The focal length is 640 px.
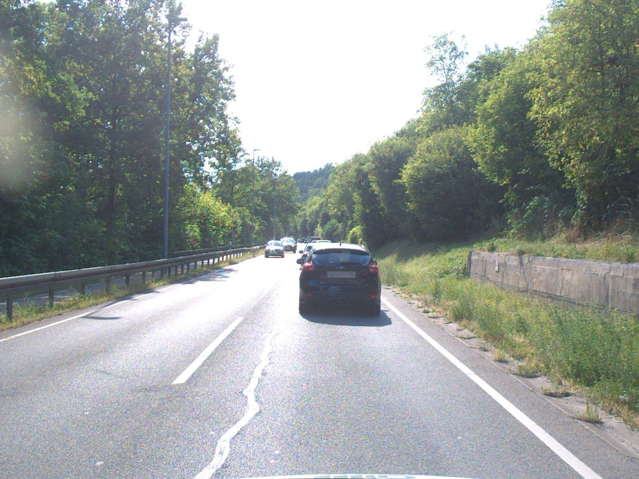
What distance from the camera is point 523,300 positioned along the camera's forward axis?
562 inches

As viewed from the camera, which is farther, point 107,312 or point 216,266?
point 216,266

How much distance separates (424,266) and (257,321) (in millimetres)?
17075

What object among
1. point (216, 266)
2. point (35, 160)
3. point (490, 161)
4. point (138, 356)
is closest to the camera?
point (138, 356)

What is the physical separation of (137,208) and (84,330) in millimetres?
27843

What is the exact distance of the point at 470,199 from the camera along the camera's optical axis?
3050cm

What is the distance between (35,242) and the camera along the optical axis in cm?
2056

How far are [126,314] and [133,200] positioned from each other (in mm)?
25280

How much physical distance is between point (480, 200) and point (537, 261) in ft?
49.0

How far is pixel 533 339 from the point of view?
8923 millimetres

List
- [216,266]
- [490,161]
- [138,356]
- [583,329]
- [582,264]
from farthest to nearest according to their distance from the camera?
1. [216,266]
2. [490,161]
3. [582,264]
4. [138,356]
5. [583,329]

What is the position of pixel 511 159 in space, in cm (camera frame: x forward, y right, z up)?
(2319, 696, 277)

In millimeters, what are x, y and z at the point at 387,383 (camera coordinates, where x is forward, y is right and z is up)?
(7000, 743, -1492)

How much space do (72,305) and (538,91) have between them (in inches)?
507

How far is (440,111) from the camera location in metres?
43.5

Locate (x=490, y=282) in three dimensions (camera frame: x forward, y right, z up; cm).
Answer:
(1778, 474, -114)

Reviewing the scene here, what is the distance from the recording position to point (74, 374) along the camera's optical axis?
732cm

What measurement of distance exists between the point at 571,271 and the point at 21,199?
53.7 ft

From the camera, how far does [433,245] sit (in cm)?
3410

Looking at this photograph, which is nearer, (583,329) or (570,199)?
(583,329)

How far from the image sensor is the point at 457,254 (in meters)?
25.0

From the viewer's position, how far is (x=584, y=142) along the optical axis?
1732 cm

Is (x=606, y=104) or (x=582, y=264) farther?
(x=606, y=104)
